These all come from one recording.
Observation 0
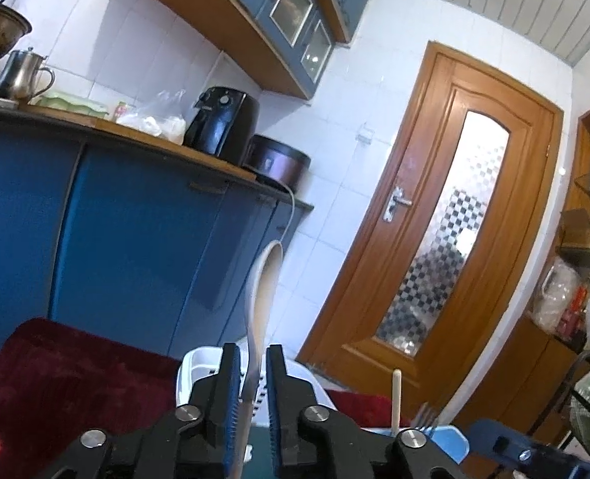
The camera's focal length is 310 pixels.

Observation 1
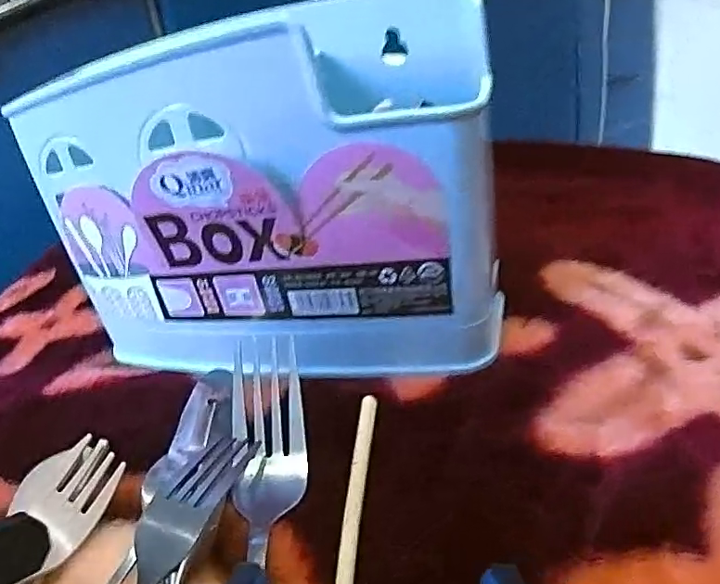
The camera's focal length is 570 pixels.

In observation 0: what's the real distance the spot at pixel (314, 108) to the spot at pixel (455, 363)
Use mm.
1506 millimetres

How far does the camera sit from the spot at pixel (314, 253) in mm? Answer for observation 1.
202 millimetres

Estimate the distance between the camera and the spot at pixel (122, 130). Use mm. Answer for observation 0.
417 millimetres

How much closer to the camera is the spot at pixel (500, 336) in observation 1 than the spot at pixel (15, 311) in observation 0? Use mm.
115 millimetres

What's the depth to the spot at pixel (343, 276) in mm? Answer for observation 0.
1523 millimetres

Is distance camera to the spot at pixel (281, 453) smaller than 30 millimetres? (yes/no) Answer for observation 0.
no

